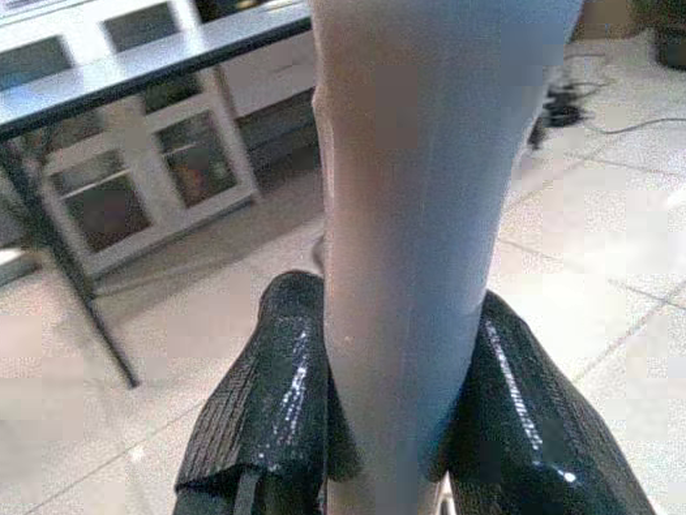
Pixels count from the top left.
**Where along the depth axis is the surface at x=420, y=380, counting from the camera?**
approx. 64 millimetres

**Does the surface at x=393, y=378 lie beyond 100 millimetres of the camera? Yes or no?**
no

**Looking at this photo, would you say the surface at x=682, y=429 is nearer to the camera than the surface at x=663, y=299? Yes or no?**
yes

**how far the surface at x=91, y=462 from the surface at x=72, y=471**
approx. 39 millimetres

